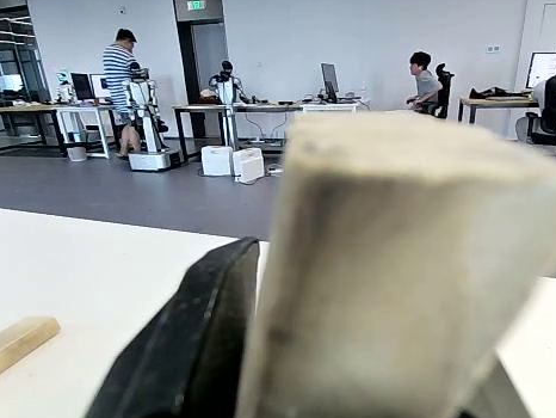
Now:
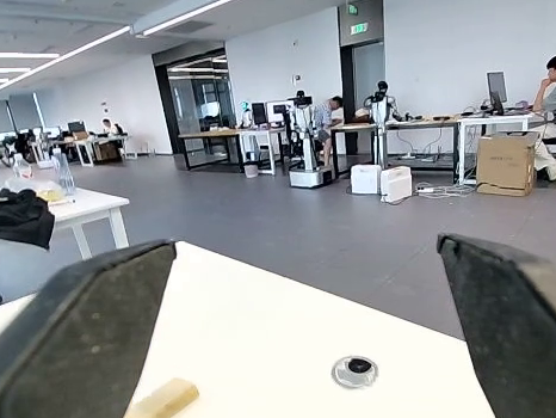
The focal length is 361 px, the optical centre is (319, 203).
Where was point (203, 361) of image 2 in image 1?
[58, 301]
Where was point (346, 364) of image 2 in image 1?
hidden
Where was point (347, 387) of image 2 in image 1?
hidden
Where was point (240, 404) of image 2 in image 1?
[114, 323]
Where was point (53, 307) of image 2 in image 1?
on the gripper
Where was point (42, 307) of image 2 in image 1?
on the gripper
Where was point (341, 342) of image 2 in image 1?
hidden
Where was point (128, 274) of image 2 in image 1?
on the gripper
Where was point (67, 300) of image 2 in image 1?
on the gripper
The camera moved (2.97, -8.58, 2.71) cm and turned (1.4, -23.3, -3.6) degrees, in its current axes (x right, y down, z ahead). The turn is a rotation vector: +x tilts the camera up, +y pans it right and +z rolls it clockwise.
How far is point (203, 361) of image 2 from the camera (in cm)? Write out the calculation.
In image 1: (58, 301)
Lens distortion: small
Without the rotation = (58, 301) rotated by (-1.4, 23.3, 3.6) degrees = (233, 283)
Disparity in y = 283 − 361 = -78 px
Pixels from centre = 283 − 203 = 80 px
Depth = (focal length × move down − pixels from centre × move ahead) ÷ disparity = (361 × (-8.58) − 80 × 2.71) ÷ (-78) = (-3097.38 − 216.8) ÷ (-78) = -3314.18 ÷ (-78) = 42.5 cm
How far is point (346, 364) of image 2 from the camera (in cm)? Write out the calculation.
In image 1: hidden, so can't triangulate
Depth by eye ≈ 39.1 cm
